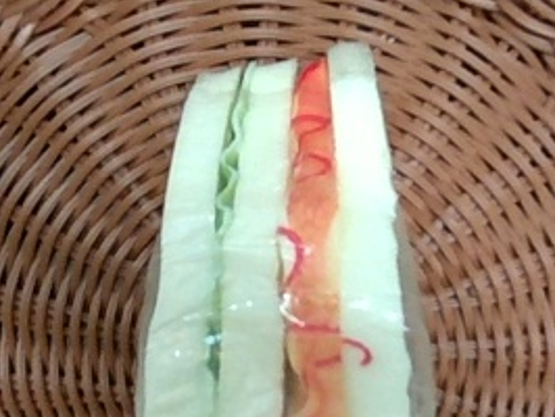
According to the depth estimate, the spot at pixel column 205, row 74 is 21.1 cm from the camera.
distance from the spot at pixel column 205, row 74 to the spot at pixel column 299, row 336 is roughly 8.7 cm
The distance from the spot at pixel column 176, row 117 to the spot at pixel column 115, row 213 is 3.1 cm.
